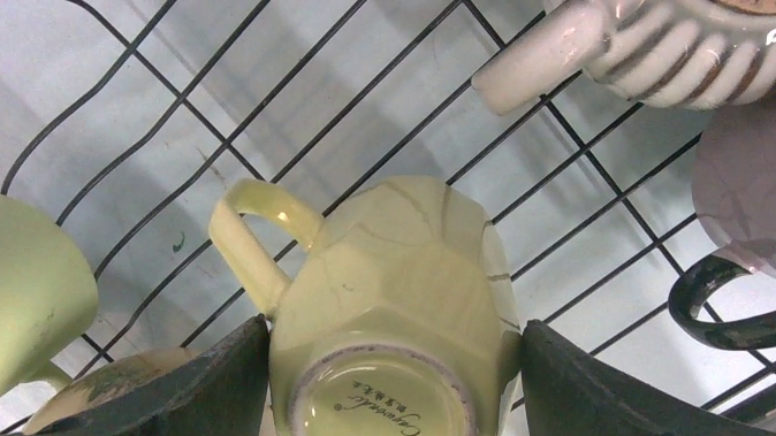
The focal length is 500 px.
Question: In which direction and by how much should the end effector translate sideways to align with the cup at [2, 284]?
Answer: Left 15 centimetres.

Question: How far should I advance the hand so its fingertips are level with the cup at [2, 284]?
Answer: 4 centimetres.

